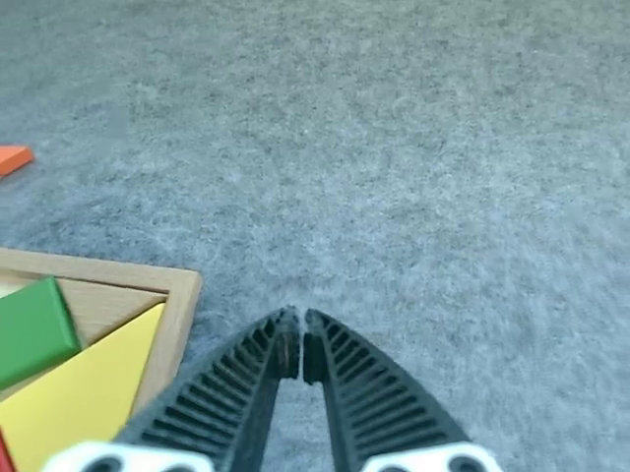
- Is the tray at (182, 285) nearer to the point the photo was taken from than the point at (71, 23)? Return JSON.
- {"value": true}
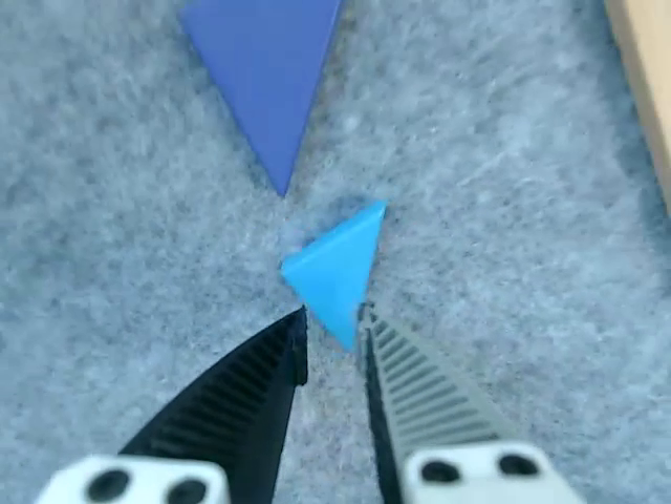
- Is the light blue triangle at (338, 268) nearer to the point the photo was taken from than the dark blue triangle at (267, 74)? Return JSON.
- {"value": false}
